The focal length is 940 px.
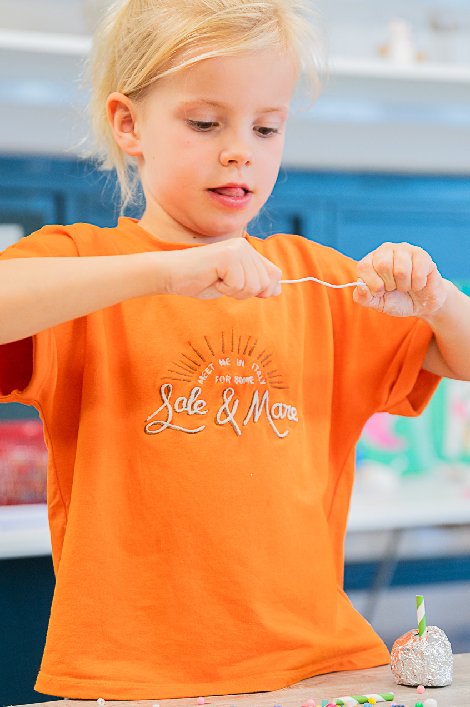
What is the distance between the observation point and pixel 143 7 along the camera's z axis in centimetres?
102

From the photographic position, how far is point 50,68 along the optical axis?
2.09 meters

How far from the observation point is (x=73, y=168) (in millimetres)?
2428

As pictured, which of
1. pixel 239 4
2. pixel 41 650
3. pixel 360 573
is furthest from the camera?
pixel 360 573

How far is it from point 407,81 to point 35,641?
5.22 ft

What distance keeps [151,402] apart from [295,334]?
0.19 m

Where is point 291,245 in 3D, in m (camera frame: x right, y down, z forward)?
(0.07, -0.13, 1.13)

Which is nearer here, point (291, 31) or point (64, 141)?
point (291, 31)

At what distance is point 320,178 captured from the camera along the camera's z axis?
2677 millimetres

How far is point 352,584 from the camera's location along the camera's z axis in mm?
2559

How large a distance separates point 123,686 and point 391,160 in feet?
7.07

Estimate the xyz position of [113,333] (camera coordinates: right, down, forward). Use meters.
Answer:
(-0.13, -0.02, 0.99)

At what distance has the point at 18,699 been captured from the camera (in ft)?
7.16

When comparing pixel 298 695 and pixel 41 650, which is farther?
pixel 41 650

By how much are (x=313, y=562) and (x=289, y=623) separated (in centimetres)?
7

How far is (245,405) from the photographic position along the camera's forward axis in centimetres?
98

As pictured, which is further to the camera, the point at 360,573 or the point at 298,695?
the point at 360,573

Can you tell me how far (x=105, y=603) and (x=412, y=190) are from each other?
2115 millimetres

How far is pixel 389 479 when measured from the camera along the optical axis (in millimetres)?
2538

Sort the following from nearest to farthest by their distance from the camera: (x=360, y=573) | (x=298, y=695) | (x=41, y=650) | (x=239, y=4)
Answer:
(x=298, y=695) < (x=239, y=4) < (x=41, y=650) < (x=360, y=573)

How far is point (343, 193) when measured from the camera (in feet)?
8.88

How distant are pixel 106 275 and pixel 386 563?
1.80 meters

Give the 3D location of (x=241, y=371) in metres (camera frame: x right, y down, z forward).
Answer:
(0.01, 0.02, 1.00)
